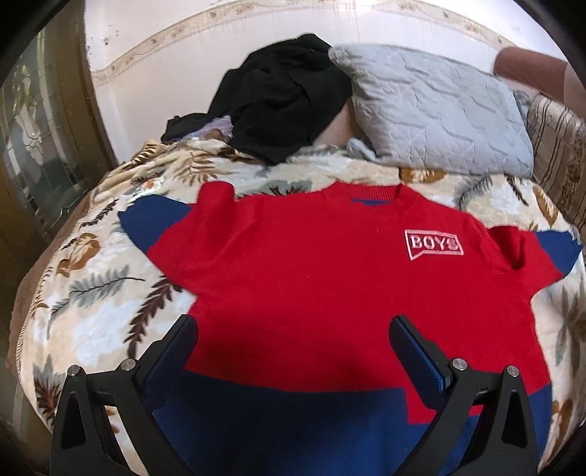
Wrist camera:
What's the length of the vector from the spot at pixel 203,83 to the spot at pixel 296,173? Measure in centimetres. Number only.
69.7
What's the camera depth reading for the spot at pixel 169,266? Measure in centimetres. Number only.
24.7
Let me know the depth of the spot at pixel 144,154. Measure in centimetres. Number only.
53.7
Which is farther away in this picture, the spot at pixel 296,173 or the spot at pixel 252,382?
spot at pixel 296,173
